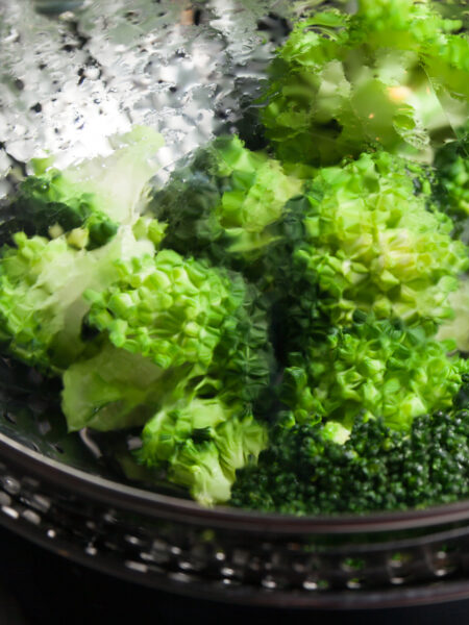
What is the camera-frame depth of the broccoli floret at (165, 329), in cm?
42.1
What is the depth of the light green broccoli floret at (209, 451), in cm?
41.8
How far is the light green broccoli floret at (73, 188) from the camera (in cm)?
43.5
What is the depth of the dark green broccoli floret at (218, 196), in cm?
43.1
